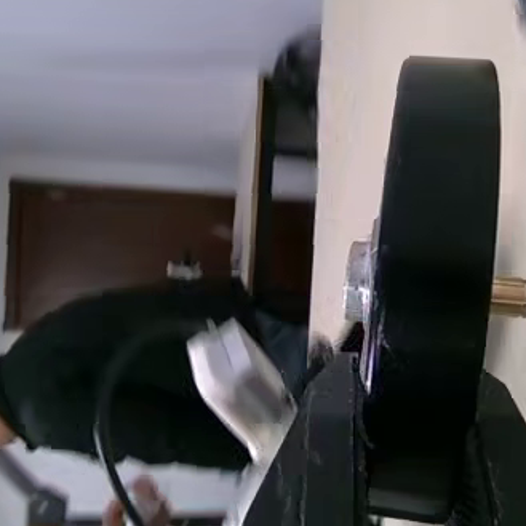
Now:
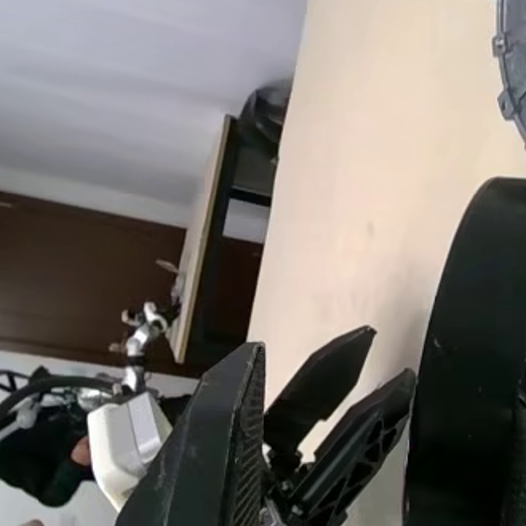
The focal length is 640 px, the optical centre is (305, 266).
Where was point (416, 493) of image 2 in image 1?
on the gripper
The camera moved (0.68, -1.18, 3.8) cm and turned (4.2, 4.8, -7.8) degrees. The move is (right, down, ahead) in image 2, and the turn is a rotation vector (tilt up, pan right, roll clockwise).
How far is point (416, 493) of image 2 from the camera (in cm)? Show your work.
Match in image 1: it moves with the camera, so can't triangulate
Depth by eye ≈ 8.2 cm
